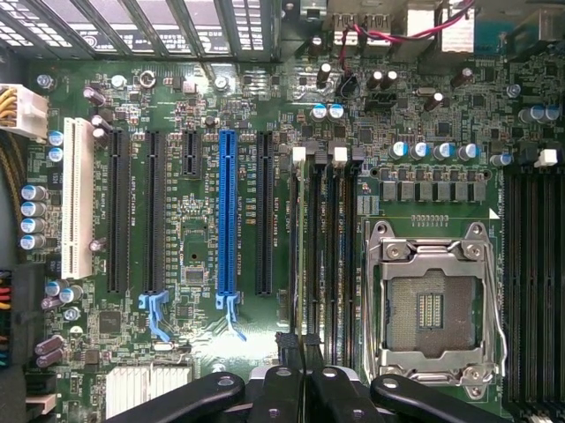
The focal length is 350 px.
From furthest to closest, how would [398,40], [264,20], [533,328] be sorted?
[533,328] > [398,40] > [264,20]

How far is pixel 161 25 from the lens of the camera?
166 mm

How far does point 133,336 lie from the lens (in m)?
0.20

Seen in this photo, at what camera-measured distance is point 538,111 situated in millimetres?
198

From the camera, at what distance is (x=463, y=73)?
19.2 cm

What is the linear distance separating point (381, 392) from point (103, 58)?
0.712 feet

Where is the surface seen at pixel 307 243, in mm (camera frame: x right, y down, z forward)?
(15, 16, 199)

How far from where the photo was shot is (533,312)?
20.1cm

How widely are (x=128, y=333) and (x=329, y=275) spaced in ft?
0.39

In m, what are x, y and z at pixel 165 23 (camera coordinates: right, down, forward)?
(-0.055, -0.092, 0.164)

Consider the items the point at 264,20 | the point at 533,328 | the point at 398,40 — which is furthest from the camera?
the point at 533,328

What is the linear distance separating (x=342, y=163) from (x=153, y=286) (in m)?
0.12

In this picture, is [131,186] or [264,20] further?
[131,186]

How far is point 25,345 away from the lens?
180mm

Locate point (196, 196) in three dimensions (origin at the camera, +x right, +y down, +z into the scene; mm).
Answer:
(-49, -11, 200)

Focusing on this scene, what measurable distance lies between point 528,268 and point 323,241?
12.1 centimetres

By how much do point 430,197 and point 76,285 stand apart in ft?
0.68

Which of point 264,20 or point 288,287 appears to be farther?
point 288,287

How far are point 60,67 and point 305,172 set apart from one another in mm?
154

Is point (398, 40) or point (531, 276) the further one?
point (531, 276)

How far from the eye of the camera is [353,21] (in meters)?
0.19

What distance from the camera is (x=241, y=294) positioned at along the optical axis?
199 mm

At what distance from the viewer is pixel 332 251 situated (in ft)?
0.65
